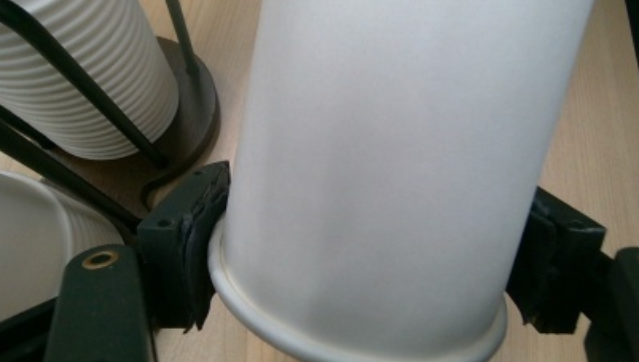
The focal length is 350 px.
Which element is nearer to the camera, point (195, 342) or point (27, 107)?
point (27, 107)

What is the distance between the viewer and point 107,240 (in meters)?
0.155

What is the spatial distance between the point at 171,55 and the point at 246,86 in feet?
0.167

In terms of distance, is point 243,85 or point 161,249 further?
point 243,85

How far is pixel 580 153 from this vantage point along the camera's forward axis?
0.757 ft

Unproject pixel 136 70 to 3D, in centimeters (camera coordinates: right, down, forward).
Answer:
(-8.5, -5.1, 15.7)

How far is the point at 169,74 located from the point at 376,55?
183 mm

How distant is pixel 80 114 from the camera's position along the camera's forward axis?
151 millimetres

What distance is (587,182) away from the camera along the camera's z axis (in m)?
0.223

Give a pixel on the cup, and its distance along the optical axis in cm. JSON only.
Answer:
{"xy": [375, 173], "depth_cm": 4.7}

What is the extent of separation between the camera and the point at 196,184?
0.258 ft

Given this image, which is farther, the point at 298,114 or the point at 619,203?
the point at 619,203

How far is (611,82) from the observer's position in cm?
25.5

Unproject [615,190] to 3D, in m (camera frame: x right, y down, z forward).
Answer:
(0.190, 0.006, 0.223)

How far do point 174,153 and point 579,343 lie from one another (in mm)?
245

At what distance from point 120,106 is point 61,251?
0.071 meters

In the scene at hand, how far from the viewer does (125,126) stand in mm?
150

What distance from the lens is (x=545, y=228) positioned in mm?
66
